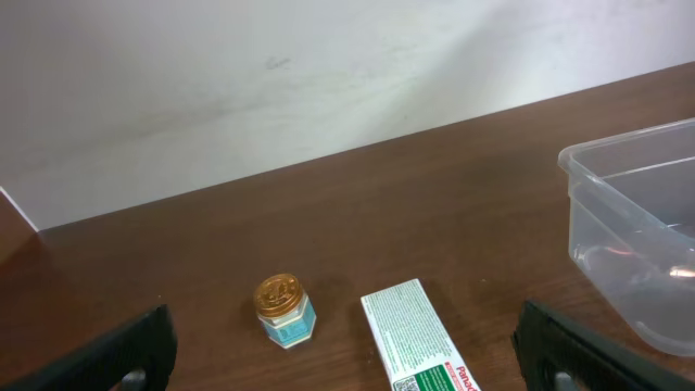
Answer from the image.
[request] What does the small gold-lidded jar measure across (m)? Tell me briefly.
[reply] That'd be about 0.040 meters.
[request] Work out which of the small gold-lidded jar and the box at (426, 367) is closer to the camera. Tell me briefly.
[reply] The box is the nearer one.
[request] Find the real distance, not the image one, between the container at (631, 168) and the small gold-lidded jar at (280, 299). Measure in m. Tell me briefly.
[reply] About 0.298 meters.
[request] How long is the small gold-lidded jar (m)? Tell me briefly.
[reply] Estimated 0.059 meters.
